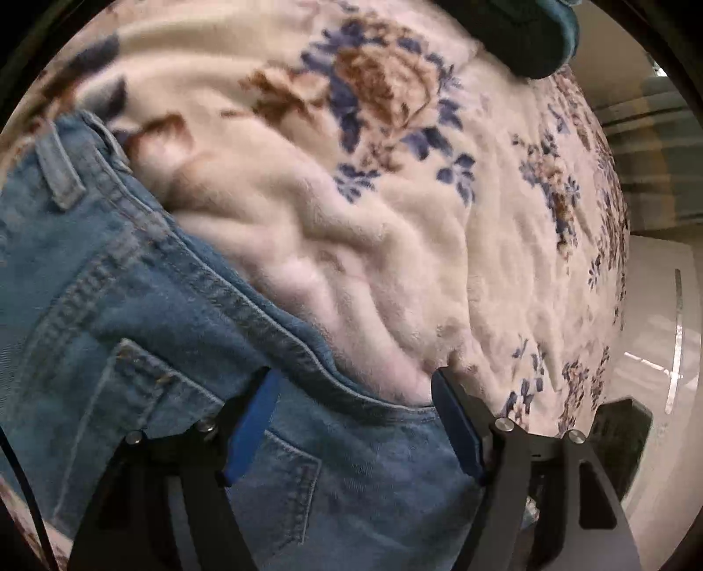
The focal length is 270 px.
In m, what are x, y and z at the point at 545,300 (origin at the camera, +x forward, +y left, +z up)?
(0.255, -0.224, -0.005)

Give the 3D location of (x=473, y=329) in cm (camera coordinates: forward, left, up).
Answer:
(18.8, -9.1, -2.5)

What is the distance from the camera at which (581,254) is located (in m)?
0.340

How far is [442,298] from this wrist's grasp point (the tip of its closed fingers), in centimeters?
7.9

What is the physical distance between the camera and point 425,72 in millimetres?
166

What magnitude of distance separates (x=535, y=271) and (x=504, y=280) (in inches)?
2.92

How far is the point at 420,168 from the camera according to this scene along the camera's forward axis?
0.553 ft

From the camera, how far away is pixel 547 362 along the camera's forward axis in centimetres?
27.1

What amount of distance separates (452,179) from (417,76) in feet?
0.321

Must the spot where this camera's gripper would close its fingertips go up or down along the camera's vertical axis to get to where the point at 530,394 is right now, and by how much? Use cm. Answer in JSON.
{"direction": "down", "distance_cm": 8.1}

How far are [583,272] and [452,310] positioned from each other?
39.0cm

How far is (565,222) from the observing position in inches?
11.65

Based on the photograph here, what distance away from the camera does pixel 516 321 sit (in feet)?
0.718

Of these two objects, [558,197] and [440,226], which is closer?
[440,226]

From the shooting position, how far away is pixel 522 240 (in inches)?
8.82

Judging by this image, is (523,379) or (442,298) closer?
(442,298)

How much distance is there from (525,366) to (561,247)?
0.602 feet

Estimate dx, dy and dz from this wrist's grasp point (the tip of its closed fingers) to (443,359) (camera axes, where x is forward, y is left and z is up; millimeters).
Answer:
(42, -62, -8)

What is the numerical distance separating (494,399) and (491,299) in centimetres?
9.3

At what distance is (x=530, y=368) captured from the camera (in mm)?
245

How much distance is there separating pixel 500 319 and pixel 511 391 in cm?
8.3

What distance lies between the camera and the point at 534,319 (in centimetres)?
24.0

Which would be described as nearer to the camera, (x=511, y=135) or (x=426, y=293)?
(x=426, y=293)

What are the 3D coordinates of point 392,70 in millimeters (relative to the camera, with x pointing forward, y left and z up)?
(151, -30, 174)
